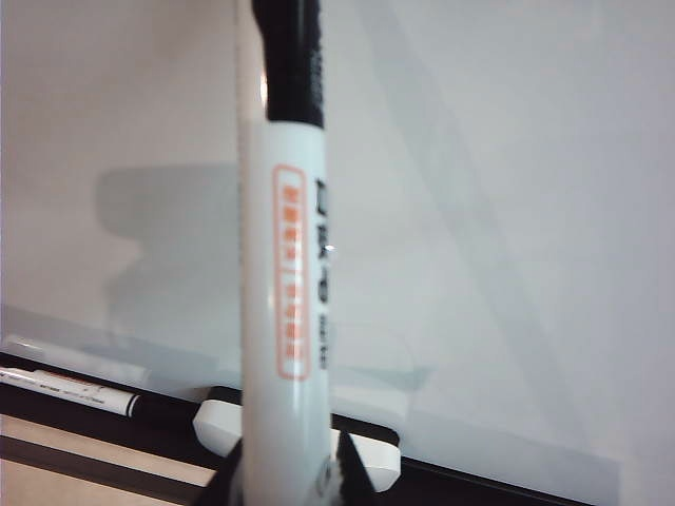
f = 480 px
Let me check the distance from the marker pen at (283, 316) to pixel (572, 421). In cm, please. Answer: 24.0 cm or so.
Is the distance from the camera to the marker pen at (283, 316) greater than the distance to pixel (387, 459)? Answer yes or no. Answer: no
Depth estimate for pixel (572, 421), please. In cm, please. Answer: 26.3 cm or so.
